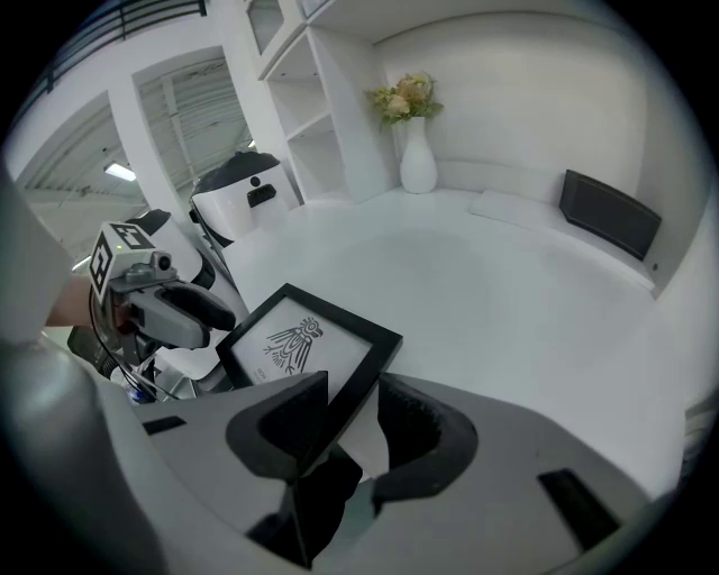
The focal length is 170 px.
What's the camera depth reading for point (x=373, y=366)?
0.122 m

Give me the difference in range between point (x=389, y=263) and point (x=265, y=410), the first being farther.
0.169 m

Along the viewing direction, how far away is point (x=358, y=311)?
0.176 m

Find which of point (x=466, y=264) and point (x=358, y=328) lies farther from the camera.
Point (x=466, y=264)

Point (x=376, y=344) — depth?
0.132 m

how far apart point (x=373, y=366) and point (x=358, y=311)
0.066 m

